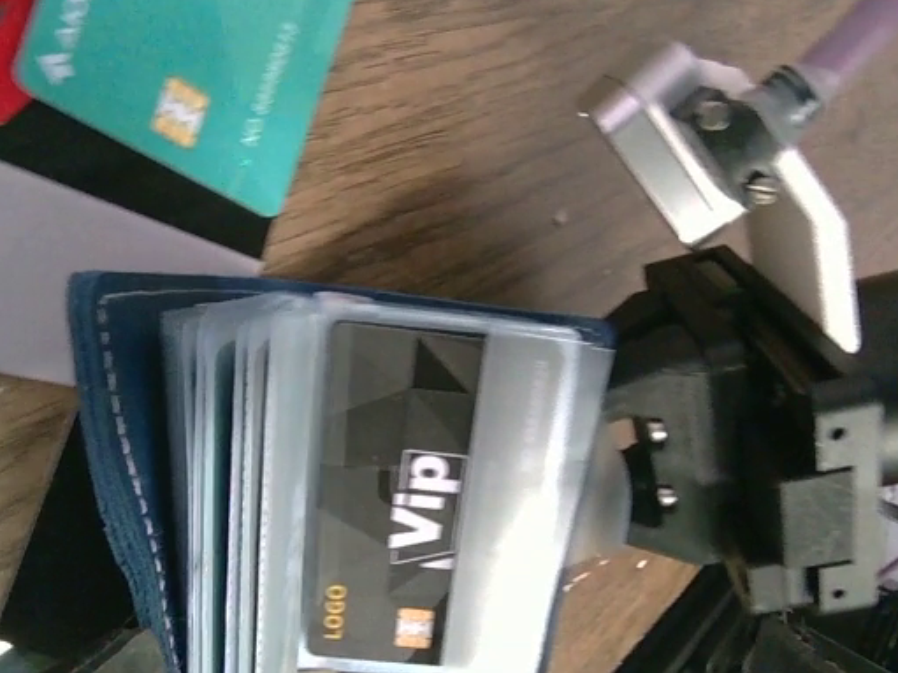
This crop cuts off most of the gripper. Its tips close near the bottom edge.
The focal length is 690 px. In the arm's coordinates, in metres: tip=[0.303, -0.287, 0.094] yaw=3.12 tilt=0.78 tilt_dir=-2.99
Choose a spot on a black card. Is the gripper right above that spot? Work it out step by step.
Black card: at (401, 383)
Where the gripper would land: (298, 561)
Offset right in the image ≈ 0.021 m
Offset up in the image ≈ 0.029 m
Image right, in the arm's axes = (cos(yaw), sin(yaw)) = (cos(3.12), sin(3.12)) = (-1.000, 0.022)
Image up, in the arm's axes = (-sin(yaw), cos(yaw)) = (-0.022, -1.000)
Move = offset right × image right + offset up × image up = 0.021 × (-1.000, 0.022) + 0.029 × (-0.022, -1.000) = (-0.022, -0.029) m
Target = tip + move = (0.303, -0.287) + (-0.022, -0.029) = (0.281, -0.316) m
Distance to move = √((-0.022)² + (-0.029)²) = 0.036 m
Lined up (within 0.02 m)? 0.036 ≥ 0.02, so no
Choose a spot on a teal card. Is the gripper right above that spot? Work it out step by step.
Teal card: at (202, 76)
Where the gripper would land: (298, 561)
Offset right in the image ≈ 0.012 m (measured parallel to the ground, though from here the point appears left of the landing spot)
Offset up in the image ≈ 0.085 m
Image right, in the arm's axes = (cos(yaw), sin(yaw)) = (cos(3.12), sin(3.12)) = (-1.000, 0.022)
Image up, in the arm's axes = (-sin(yaw), cos(yaw)) = (-0.022, -1.000)
Move = offset right × image right + offset up × image up = 0.012 × (-1.000, 0.022) + 0.085 × (-0.022, -1.000) = (-0.014, -0.085) m
Target = tip + move = (0.303, -0.287) + (-0.014, -0.085) = (0.289, -0.372) m
Distance to move = √((-0.014)² + (-0.085)²) = 0.086 m
Lined up (within 0.02 m)? 0.086 ≥ 0.02, so no
